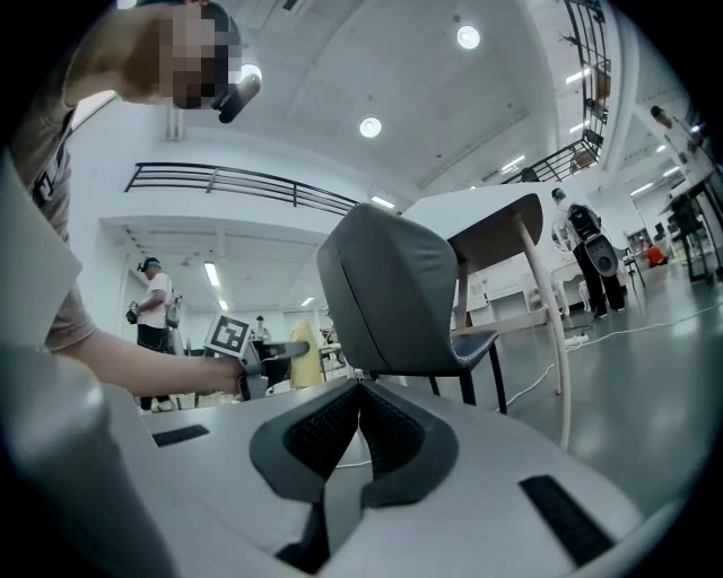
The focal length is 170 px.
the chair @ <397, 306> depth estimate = 34 cm
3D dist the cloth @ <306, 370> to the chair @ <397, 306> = 23 cm
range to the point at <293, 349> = 33 cm
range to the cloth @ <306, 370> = 34 cm
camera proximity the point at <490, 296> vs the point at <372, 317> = the point at <372, 317>
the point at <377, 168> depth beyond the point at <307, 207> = 191 cm
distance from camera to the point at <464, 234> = 42 cm
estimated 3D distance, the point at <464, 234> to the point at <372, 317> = 35 cm
